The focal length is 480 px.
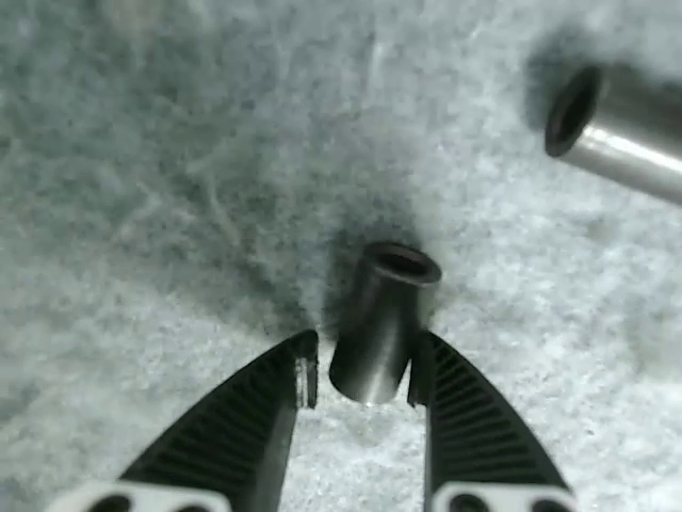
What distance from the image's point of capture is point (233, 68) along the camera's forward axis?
0.314 ft

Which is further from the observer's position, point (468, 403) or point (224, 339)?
point (224, 339)

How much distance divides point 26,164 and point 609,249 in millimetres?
131

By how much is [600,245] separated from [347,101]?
6.5 centimetres

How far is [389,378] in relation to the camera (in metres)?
0.106

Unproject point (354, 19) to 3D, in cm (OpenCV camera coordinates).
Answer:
(0.0, -4.5, 9.2)

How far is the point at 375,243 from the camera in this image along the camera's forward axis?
0.360 ft

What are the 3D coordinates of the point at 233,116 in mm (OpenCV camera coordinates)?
(-25, -29, 99)

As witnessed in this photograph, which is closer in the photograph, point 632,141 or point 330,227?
point 632,141

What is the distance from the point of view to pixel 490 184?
0.342 ft

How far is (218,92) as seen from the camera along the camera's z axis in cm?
9.8

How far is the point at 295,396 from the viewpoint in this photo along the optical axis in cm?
10.9

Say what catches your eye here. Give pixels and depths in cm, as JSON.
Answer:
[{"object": "silver sleeve", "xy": [623, 132], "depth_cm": 8.5}, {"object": "dark sleeve", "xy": [387, 303], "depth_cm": 9.8}]

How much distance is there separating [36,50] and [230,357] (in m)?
0.079

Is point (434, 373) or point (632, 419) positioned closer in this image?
point (434, 373)

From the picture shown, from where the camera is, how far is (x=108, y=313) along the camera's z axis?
0.119 m

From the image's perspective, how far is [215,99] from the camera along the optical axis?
0.322 feet

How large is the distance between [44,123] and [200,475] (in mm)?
78
